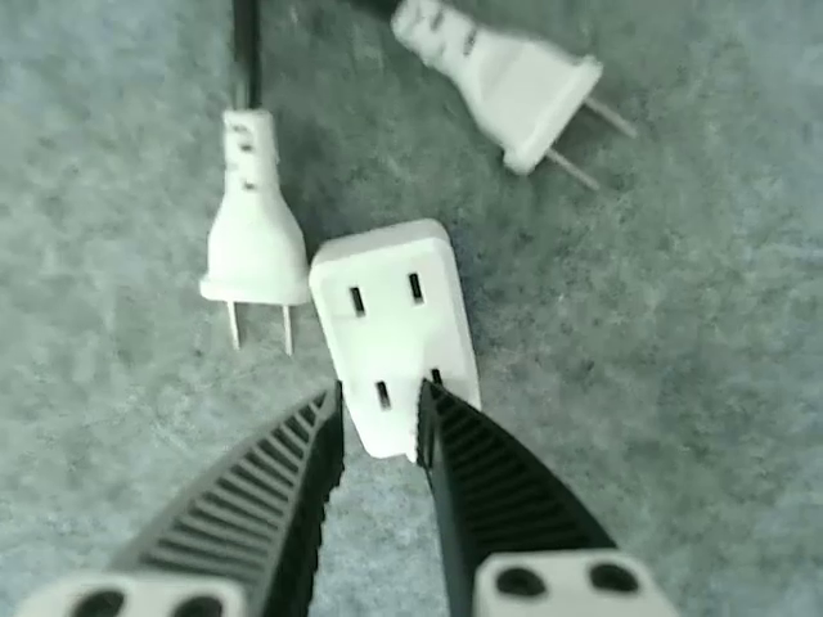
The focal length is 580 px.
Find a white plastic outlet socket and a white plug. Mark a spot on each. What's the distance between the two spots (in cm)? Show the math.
White plastic outlet socket: at (383, 286), depth ≈ 12.2 cm
White plug: at (259, 266), depth ≈ 12.0 cm
Gap across the image ≈ 2.6 cm
Depth gap = 12.2 − 12.0 = 0.2 cm
Straight-line distance = √(gap across the image² + depth gap²) = √(2.6² + 0.2²) = 2.6 cm
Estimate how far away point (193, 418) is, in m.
0.146
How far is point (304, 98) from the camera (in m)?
0.124
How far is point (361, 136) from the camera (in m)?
0.127
